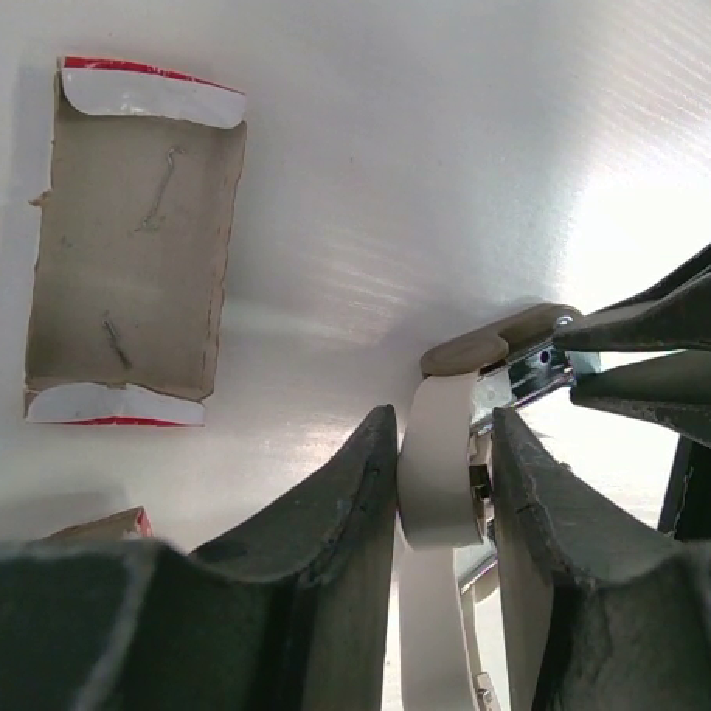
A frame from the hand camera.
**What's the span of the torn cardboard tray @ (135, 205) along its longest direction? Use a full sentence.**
The estimate for the length of the torn cardboard tray @ (135, 205) is 3.1 inches.

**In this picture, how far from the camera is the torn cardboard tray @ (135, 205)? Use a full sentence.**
From the lens, the torn cardboard tray @ (135, 205) is about 6.0 inches away.

